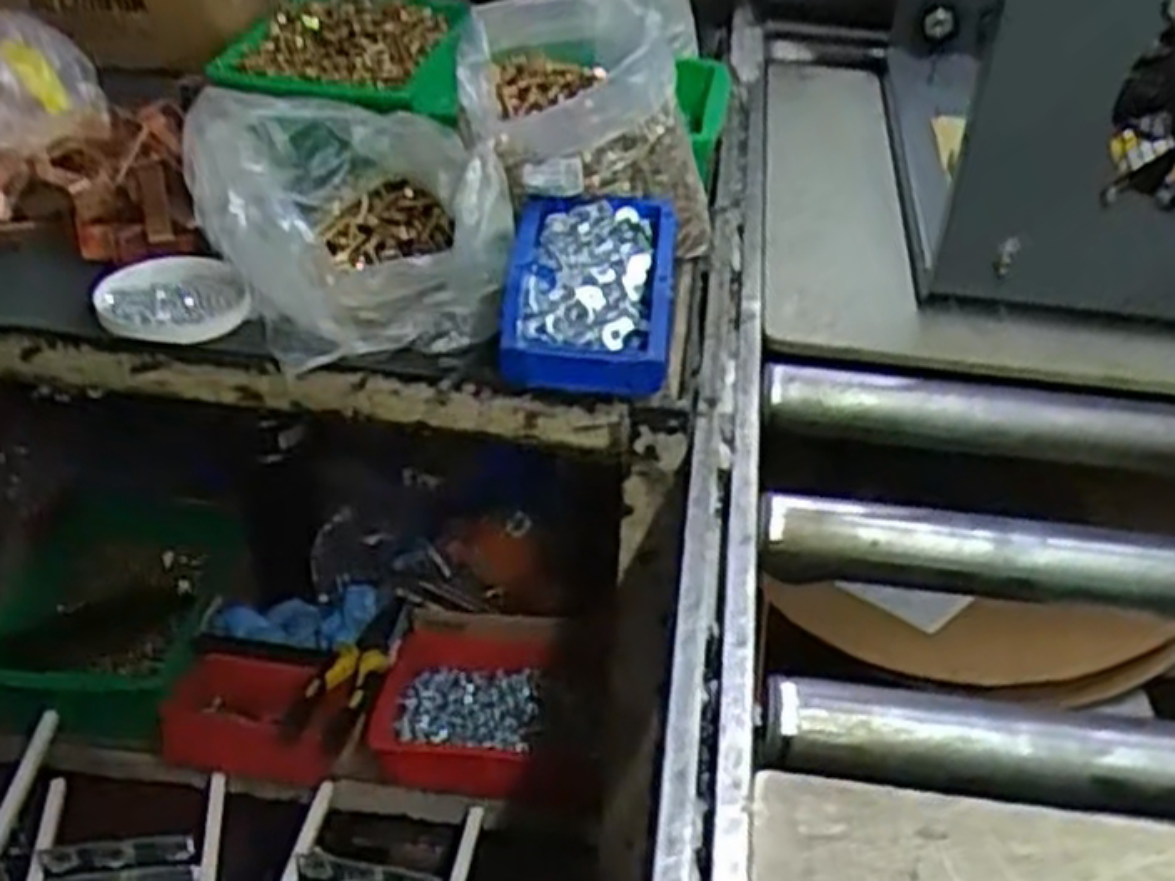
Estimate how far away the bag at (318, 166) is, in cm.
78.3
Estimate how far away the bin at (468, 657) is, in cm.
100.3
